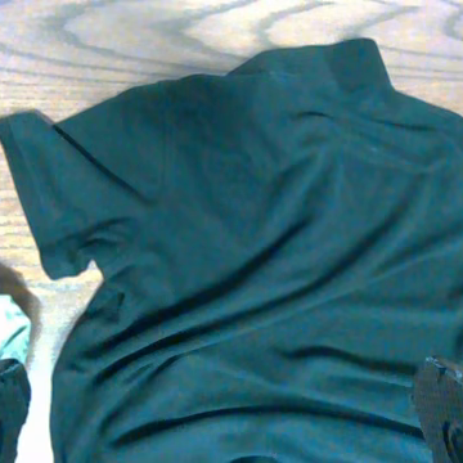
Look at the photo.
Q1. The black T-shirt at (310,223) would end up on which side, left or right, if the picture were turned through 360°?
A1. Right.

Q2. Where should a robot be, right or left of the black T-shirt at (310,223), to push it away from the side edge of the picture it's nearest?
A2. Right.

